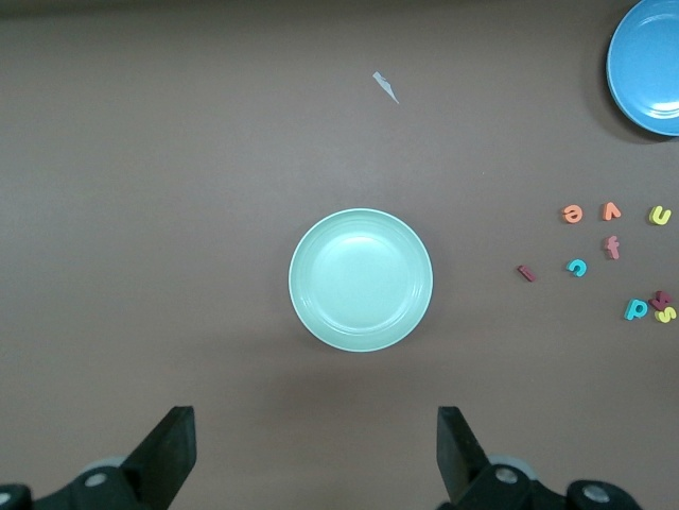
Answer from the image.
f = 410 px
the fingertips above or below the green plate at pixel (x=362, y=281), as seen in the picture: below
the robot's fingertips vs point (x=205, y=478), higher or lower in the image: higher
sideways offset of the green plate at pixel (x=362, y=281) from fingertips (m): right: 0.037
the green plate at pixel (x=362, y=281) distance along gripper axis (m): 0.421
